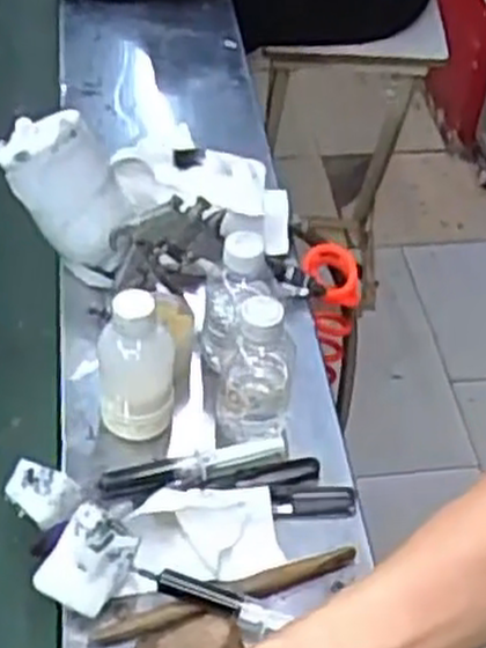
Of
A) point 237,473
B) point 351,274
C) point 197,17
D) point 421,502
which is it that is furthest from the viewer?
point 421,502

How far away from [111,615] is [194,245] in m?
0.338

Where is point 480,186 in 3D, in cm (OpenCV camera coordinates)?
(60.7, -34.7, 235.3)

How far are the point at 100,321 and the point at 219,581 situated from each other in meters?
0.273

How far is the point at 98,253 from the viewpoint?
2.766ft

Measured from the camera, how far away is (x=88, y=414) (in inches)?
30.07

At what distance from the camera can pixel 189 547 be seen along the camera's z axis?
0.681 m

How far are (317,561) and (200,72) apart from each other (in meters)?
0.746

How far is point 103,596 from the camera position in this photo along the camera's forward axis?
0.621 metres

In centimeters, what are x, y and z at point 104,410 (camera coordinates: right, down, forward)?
(-11.4, 7.2, 75.6)

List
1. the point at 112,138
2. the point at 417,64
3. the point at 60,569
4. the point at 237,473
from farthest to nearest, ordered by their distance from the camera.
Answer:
1. the point at 417,64
2. the point at 112,138
3. the point at 237,473
4. the point at 60,569

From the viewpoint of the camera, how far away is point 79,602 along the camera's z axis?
2.033 ft

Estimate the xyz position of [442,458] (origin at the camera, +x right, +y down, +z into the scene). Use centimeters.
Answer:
(38.6, 26.2, 175.5)

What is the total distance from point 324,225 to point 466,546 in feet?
5.977

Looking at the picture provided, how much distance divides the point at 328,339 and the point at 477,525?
0.573 meters

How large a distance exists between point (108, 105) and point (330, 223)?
115.2cm

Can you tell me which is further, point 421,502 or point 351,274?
point 421,502

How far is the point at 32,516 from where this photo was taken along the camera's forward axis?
0.676 metres

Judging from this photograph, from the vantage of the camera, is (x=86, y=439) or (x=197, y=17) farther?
(x=197, y=17)

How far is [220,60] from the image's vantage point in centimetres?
121.8

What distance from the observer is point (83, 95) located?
112.2 centimetres

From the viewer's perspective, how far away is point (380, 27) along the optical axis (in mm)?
1522
